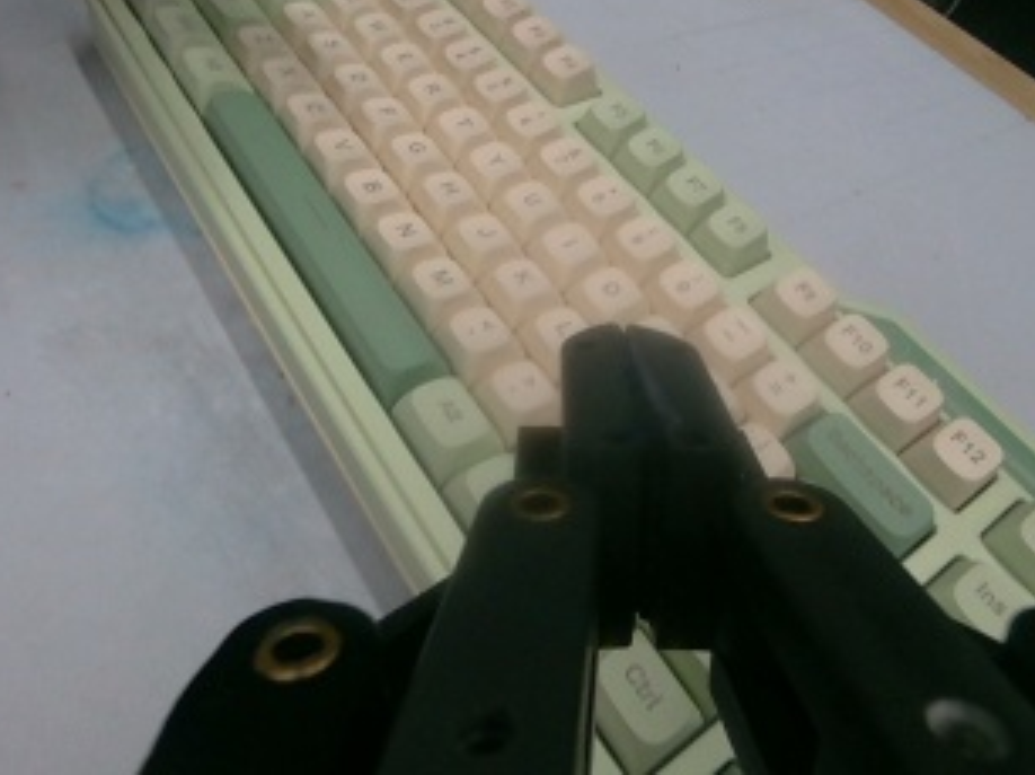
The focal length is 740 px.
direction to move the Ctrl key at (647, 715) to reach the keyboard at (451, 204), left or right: left
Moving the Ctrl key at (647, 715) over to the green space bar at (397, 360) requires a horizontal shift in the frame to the left.
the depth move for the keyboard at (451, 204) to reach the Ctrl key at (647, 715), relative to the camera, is closer
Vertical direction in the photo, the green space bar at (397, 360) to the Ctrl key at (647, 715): down.
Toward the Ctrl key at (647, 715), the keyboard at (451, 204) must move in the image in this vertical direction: down.
